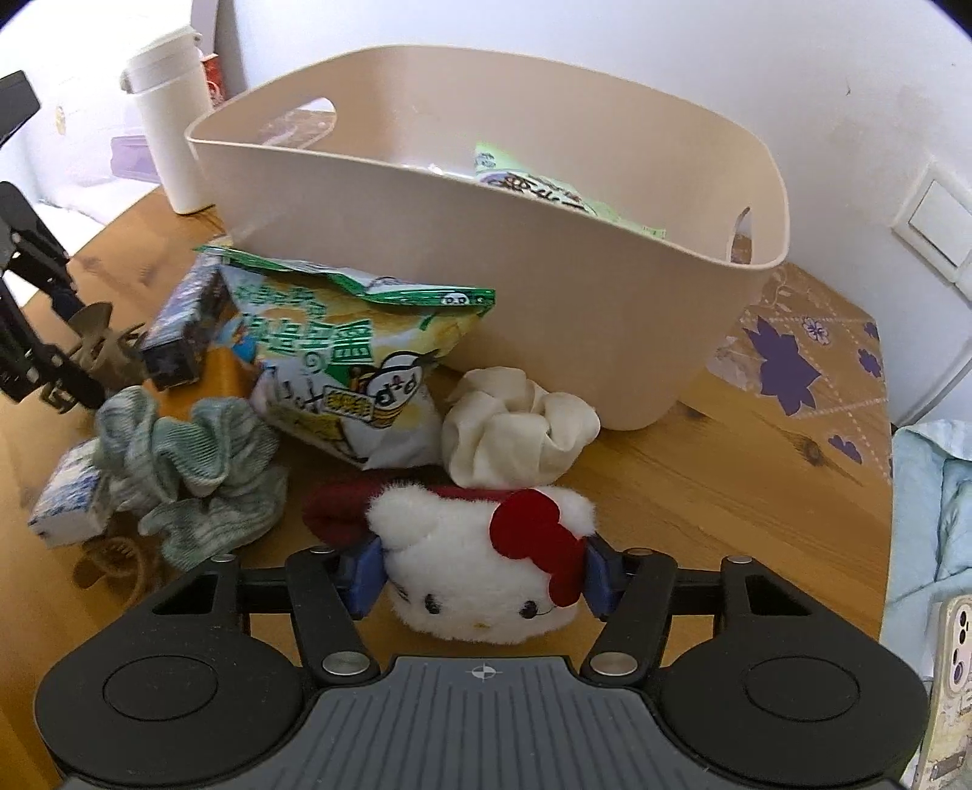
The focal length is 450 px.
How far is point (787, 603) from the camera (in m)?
0.067
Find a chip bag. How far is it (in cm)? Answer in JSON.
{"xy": [359, 359], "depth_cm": 12.6}
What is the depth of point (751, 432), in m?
0.224
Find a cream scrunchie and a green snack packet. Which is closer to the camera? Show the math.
Cream scrunchie: at (517, 431), depth: about 14.7 cm
Green snack packet: at (535, 185), depth: about 20.1 cm
Depths: 14.7 < 20.1
Closer: cream scrunchie
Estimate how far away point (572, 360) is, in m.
0.172
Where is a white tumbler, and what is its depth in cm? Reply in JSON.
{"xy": [170, 127], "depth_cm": 22.9}
